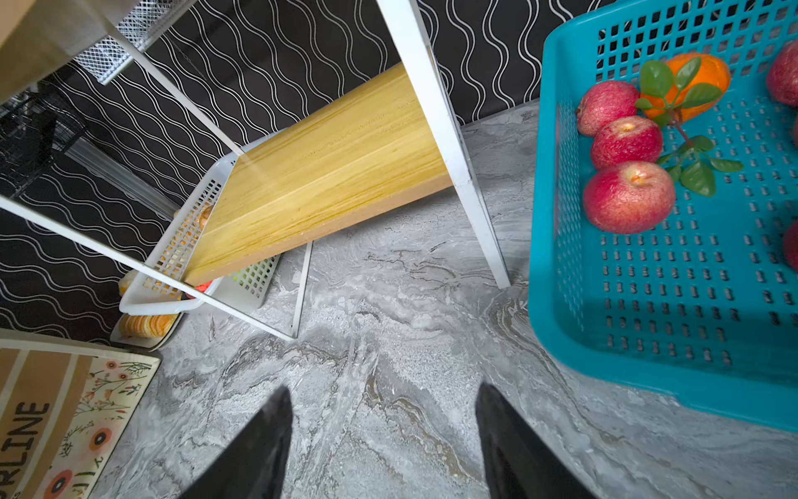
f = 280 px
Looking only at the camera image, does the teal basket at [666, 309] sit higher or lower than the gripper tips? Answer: Higher.
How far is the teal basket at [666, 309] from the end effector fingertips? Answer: 26.0 centimeters.
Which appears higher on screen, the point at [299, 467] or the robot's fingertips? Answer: The robot's fingertips.
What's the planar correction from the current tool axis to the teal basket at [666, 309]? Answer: 22.7 centimeters right; 5.7 centimeters down.
